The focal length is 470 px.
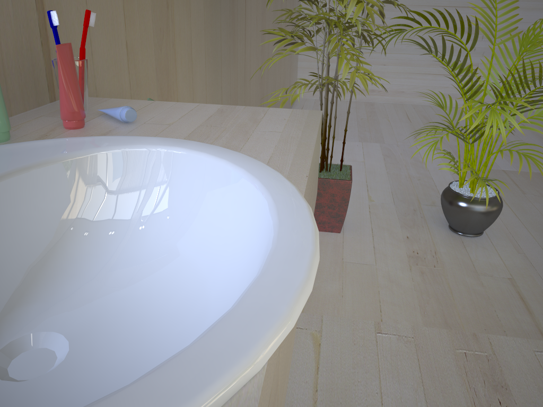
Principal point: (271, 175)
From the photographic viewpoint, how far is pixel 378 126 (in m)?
4.94

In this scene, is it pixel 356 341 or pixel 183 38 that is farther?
pixel 183 38

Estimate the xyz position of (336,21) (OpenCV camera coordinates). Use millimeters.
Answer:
(246, -575, 1760)

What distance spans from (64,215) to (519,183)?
11.7 ft

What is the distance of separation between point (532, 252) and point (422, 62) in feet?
12.5

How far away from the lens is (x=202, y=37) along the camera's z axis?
6.18 feet

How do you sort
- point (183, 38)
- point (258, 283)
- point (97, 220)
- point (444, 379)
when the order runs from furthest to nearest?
1. point (183, 38)
2. point (444, 379)
3. point (97, 220)
4. point (258, 283)

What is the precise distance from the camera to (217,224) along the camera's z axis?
1.89 ft

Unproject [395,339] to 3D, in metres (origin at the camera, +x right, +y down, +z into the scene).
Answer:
(0.38, 0.51, 1.45)

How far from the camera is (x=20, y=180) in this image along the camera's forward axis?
553mm

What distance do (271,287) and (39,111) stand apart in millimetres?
705

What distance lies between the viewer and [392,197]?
249cm

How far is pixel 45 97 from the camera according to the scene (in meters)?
0.91

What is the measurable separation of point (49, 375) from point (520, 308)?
1606 millimetres

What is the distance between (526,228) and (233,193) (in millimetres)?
2725

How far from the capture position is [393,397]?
124 cm

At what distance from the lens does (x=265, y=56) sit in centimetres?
346

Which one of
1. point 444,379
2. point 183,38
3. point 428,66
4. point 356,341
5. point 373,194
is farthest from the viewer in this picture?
point 428,66

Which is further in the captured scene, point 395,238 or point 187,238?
point 395,238

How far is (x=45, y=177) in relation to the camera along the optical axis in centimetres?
58

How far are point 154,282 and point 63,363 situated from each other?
133mm

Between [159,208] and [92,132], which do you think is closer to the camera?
[159,208]

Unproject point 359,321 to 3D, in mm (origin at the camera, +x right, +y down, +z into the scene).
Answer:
(288, 476, 1530)
